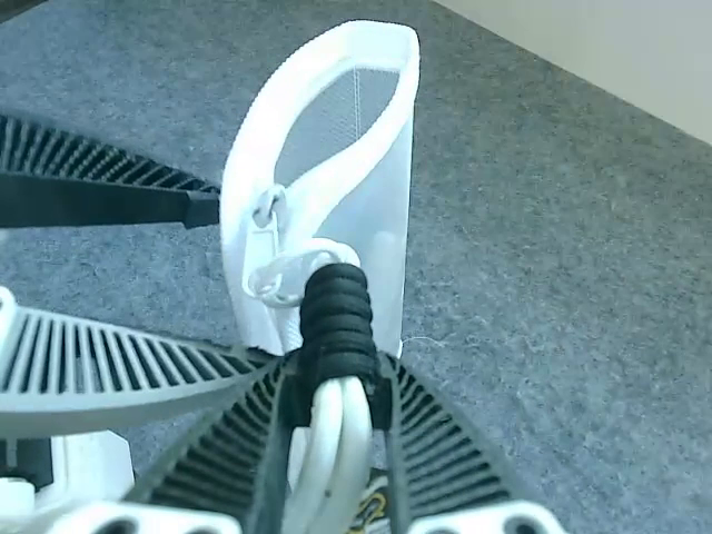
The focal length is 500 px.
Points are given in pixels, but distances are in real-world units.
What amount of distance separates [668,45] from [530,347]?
0.29 m

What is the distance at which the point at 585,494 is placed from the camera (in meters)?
0.29

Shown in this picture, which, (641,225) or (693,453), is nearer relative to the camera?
(693,453)

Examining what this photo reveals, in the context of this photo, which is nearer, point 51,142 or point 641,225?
point 51,142

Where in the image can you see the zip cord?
[332, 306]

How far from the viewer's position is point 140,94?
0.47m

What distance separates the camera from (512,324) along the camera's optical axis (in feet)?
1.15

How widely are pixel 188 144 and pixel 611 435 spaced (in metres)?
0.39

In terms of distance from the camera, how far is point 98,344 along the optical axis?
11.1 centimetres

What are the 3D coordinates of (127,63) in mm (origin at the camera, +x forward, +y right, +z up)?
(490, -235, 198)

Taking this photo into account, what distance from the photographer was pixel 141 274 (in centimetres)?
36.7

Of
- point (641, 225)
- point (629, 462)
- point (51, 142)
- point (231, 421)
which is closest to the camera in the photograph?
point (231, 421)

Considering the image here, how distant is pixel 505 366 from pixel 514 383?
0.01 meters

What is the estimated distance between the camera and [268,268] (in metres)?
0.14

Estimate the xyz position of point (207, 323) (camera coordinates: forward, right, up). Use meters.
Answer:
(0.347, -0.112, -0.038)

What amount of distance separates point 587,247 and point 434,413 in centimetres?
32.8

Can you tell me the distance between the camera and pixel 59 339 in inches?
4.27

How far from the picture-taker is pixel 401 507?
77 millimetres
